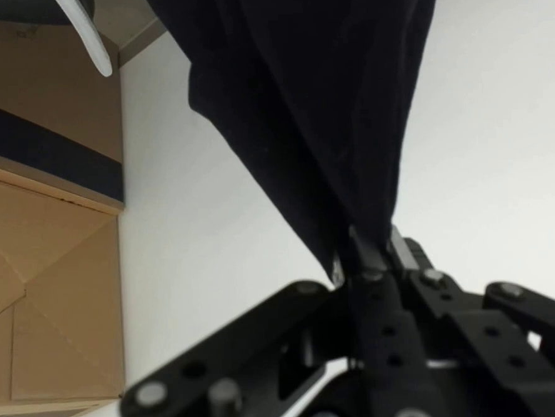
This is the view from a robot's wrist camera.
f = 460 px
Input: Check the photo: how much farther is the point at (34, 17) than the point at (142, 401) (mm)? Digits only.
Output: 810
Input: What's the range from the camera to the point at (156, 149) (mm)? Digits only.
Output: 1484
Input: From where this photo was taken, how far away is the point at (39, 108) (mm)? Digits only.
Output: 1361
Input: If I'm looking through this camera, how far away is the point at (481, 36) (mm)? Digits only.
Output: 927
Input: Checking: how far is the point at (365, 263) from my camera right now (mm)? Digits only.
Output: 140
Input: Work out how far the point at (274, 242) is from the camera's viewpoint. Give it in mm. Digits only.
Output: 1075
